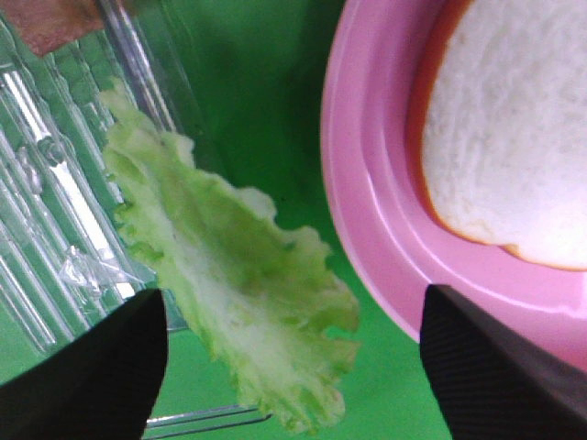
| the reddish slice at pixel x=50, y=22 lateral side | left |
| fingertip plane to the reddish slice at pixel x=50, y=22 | 6.1 centimeters |
